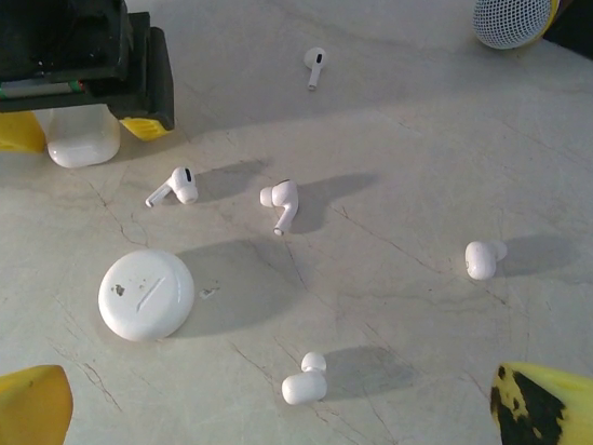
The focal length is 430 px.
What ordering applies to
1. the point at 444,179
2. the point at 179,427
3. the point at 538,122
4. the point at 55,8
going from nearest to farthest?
the point at 55,8
the point at 179,427
the point at 444,179
the point at 538,122

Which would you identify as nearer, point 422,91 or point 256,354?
point 256,354

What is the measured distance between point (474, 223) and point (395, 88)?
0.112m

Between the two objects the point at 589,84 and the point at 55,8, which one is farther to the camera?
the point at 589,84

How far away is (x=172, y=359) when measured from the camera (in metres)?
0.215

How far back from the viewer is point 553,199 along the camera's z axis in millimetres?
262

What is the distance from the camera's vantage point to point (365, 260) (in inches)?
9.54

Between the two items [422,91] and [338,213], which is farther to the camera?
[422,91]

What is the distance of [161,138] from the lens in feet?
0.918

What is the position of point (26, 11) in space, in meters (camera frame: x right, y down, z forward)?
(-0.105, -0.082, 0.159)

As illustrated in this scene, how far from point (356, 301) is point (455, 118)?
14.7 cm

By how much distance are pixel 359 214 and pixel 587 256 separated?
12.8cm

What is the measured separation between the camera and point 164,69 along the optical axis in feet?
0.751

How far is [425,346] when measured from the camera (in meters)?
0.221

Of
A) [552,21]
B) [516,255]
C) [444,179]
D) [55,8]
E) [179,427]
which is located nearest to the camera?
[55,8]

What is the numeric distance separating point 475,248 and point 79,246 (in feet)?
0.737

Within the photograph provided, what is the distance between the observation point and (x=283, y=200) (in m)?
0.248

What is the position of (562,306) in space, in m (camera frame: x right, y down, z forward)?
(0.141, 0.045, 0.232)

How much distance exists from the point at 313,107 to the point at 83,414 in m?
0.228

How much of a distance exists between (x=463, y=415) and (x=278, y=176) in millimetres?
164

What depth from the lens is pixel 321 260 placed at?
0.794 feet

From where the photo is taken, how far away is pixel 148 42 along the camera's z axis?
0.216 metres

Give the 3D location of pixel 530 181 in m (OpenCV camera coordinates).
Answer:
(0.144, -0.025, 0.268)
